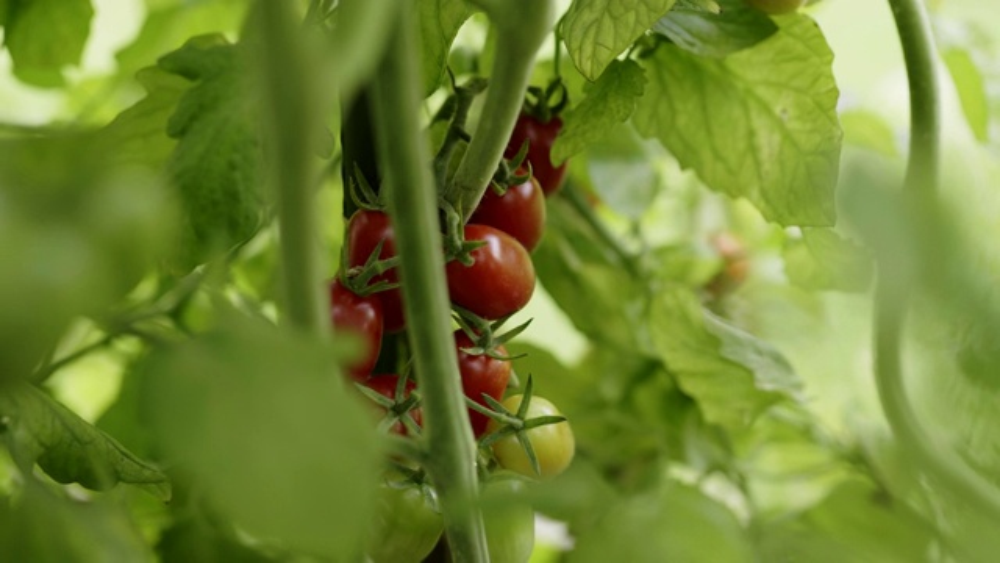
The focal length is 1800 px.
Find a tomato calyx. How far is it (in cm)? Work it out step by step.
Pixel: (514, 423)
Endpoints: (467, 399), (541, 469)
Size in pixels = √((541 − 467)² + (469 − 399)²) = 102 px
Real size ≈ 3.2 cm
Depth = focal length × real size ÷ size in pixels = 1800 × 3.2 ÷ 102 = 56.5 cm
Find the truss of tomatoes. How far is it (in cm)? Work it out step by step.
Pixel: (467, 291)
Endpoints: (389, 429), (536, 122)
Size in pixels = √((536 − 389)² + (429 − 122)²) = 340 px
Real size ≈ 11.0 cm
Depth = focal length × real size ÷ size in pixels = 1800 × 11.0 ÷ 340 = 58.2 cm
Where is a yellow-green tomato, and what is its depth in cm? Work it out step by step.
Pixel: (539, 438)
Endpoints: (503, 405), (567, 466)
Size in pixels = √((567 − 503)² + (466 − 405)²) = 88 px
Real size ≈ 3.0 cm
Depth = focal length × real size ÷ size in pixels = 1800 × 3.0 ÷ 88 = 61.4 cm
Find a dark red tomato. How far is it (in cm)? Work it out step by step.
Pixel: (364, 247)
Endpoints: (361, 210), (397, 330)
Size in pixels = √((397 − 361)² + (330 − 210)²) = 125 px
Real size ≈ 4.0 cm
Depth = focal length × real size ÷ size in pixels = 1800 × 4.0 ÷ 125 = 57.6 cm
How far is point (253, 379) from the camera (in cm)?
38.3
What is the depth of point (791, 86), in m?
0.65
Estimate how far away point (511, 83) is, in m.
0.49
